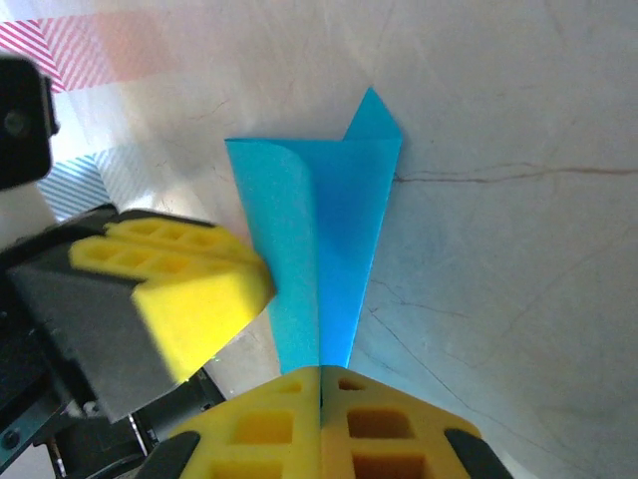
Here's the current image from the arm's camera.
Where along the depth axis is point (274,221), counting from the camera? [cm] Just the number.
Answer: 11.4
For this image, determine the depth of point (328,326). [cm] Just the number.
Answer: 10.3
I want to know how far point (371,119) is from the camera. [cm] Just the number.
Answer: 7.4
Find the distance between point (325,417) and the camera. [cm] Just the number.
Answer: 6.7
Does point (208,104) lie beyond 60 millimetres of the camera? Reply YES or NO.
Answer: YES
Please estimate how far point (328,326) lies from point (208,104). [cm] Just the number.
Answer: 8.6
